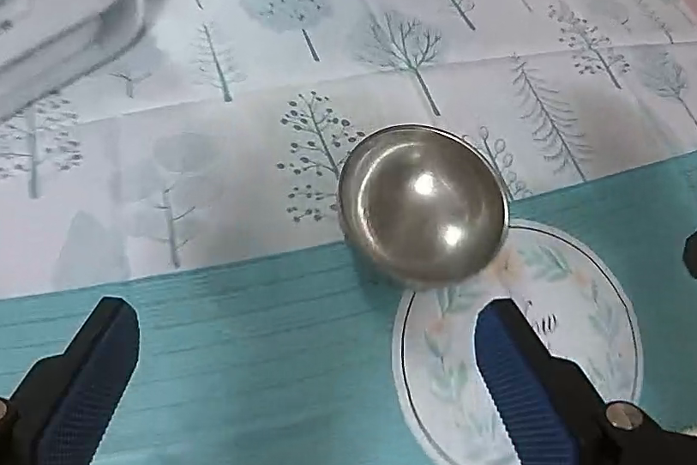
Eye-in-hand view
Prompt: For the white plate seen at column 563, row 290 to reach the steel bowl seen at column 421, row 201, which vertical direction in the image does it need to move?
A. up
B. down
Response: A. up

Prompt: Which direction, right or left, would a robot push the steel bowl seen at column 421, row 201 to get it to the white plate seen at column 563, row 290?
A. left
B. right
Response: B. right

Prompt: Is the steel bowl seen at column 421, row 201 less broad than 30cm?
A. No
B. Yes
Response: B. Yes

